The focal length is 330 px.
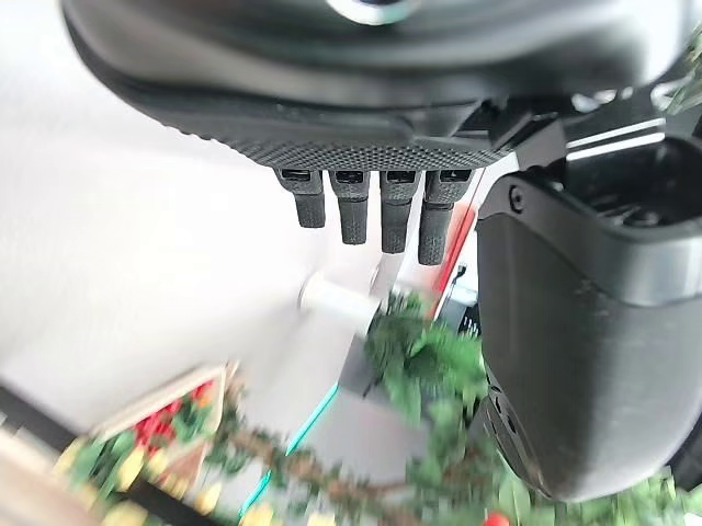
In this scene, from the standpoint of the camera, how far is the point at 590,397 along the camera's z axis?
6.2cm

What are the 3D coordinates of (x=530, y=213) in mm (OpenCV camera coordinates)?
(32, -12, 65)

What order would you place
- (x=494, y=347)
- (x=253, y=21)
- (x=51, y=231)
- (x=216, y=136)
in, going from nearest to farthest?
(x=253, y=21) < (x=216, y=136) < (x=494, y=347) < (x=51, y=231)

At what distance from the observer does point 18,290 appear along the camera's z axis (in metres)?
0.643

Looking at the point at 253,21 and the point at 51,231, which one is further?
the point at 51,231

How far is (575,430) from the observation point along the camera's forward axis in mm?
67

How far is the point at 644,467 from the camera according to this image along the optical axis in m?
0.070

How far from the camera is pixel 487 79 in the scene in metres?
0.048

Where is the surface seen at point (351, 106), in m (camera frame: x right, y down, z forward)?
(-0.003, -0.027, 0.054)

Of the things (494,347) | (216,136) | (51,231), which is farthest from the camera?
(51,231)

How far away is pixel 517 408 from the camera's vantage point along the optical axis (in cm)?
8.6

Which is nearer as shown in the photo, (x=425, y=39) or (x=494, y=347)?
(x=425, y=39)

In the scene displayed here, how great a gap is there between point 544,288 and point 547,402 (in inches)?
1.05

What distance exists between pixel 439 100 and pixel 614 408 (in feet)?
0.209

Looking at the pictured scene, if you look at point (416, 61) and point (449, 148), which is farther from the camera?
point (449, 148)

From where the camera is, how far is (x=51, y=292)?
70.2 cm

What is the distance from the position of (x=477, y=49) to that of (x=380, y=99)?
15mm

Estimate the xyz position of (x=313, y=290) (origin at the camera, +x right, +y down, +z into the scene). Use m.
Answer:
(-0.309, 0.090, 1.862)

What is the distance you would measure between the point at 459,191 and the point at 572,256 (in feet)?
0.207

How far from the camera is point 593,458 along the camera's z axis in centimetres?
6.9

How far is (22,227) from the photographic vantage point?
61.5 centimetres

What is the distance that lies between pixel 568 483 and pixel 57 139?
88.4 cm

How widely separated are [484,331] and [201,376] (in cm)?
141.6
